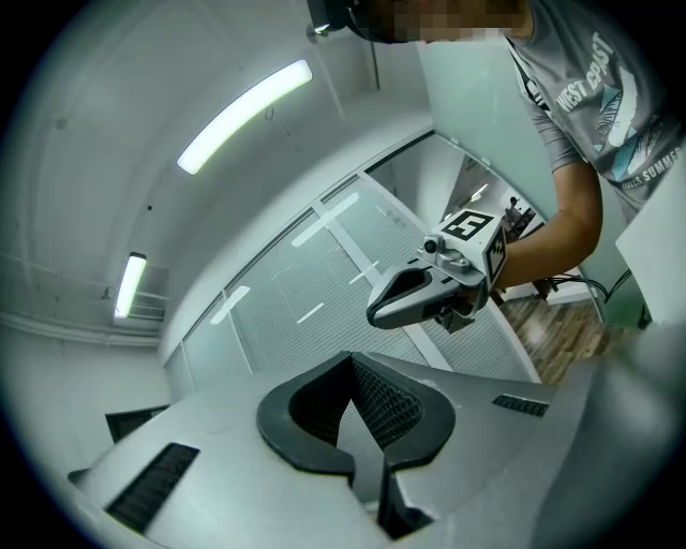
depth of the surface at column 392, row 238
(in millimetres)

It's 1186 millimetres away.

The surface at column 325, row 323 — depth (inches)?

The depth is 45.0 inches.

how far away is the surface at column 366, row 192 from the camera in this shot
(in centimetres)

It's 136.9 centimetres away.

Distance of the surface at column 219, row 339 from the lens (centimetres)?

About 139.3 centimetres.

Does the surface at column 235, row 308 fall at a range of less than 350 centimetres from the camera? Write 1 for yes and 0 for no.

1

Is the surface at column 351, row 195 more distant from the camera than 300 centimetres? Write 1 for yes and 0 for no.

0

